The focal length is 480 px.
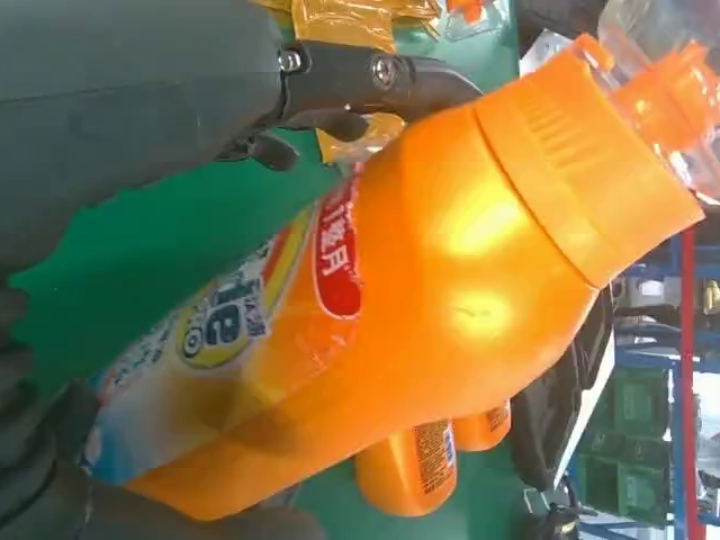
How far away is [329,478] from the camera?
1.325 feet

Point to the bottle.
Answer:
(429, 293)

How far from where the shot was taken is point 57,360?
0.801 ft

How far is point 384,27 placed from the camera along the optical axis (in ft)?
1.45

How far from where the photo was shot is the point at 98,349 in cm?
25.9

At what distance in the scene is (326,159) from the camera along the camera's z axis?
0.39 meters

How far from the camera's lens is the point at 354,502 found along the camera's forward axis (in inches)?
16.92
